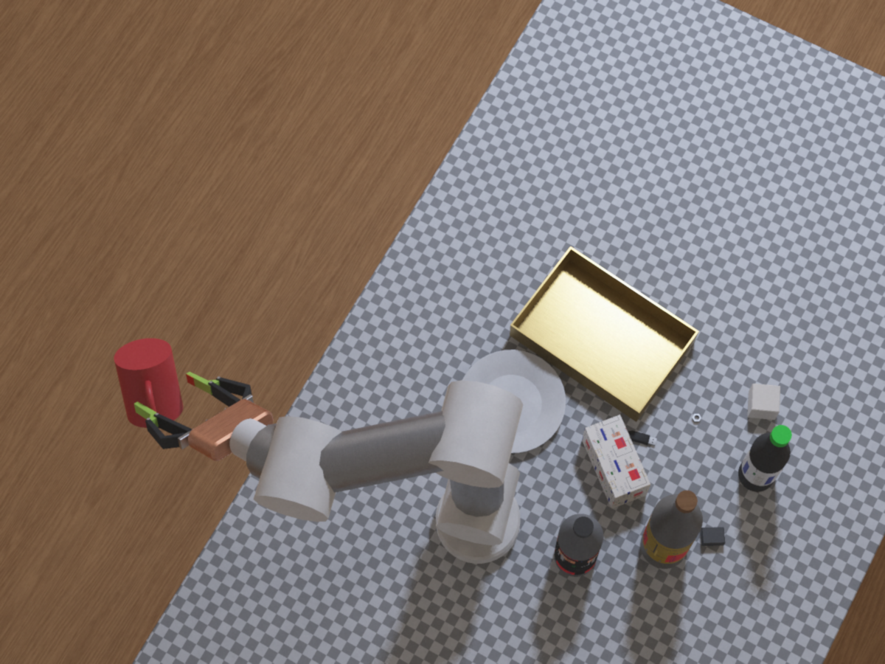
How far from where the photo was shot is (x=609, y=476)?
101.06 inches

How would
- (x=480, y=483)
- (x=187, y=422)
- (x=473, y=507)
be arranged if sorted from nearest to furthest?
(x=480, y=483) → (x=473, y=507) → (x=187, y=422)

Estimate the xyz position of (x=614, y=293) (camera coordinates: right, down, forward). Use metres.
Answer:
(0.293, -0.066, 2.746)

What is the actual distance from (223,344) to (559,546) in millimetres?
1331

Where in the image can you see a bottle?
(578,544)

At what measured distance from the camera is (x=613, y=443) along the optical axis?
258.5 cm

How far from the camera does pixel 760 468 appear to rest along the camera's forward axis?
2507 mm

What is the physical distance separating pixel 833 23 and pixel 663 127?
117.9cm

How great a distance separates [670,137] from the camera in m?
2.848

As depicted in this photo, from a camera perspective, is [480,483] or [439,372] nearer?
[480,483]

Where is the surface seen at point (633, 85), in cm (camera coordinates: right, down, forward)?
(34.2, -43.9, 288.4)

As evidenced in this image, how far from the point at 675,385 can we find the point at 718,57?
0.628 metres

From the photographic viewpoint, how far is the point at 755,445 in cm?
250.1

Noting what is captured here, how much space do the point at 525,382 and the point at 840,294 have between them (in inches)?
22.01

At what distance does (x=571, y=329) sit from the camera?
8.943 feet

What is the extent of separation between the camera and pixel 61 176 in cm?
373.7

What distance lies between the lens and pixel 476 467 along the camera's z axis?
207.8 centimetres

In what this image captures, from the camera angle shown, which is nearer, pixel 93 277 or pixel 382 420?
pixel 382 420
